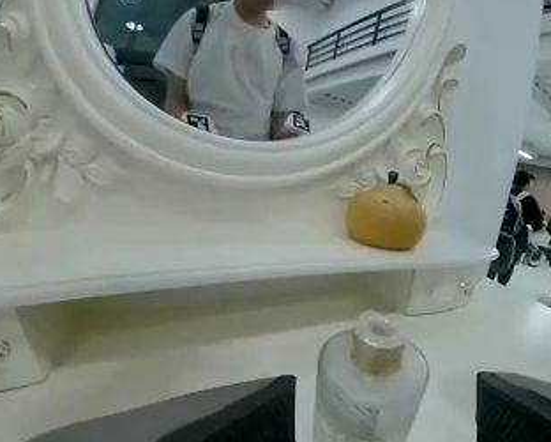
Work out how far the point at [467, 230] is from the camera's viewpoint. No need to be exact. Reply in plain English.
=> The point at [467, 230] lies at roughly 19 in from the camera.
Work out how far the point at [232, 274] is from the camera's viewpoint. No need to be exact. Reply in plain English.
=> The point at [232, 274] lies at roughly 8 in from the camera.
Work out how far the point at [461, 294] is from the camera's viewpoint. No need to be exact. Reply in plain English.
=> The point at [461, 294] lies at roughly 12 in from the camera.
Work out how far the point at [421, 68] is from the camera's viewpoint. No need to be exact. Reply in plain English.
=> The point at [421, 68] lies at roughly 12 in from the camera.
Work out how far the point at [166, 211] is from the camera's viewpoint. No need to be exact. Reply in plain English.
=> The point at [166, 211] lies at roughly 11 in from the camera.
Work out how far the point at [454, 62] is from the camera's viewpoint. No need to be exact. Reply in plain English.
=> The point at [454, 62] lies at roughly 13 in from the camera.
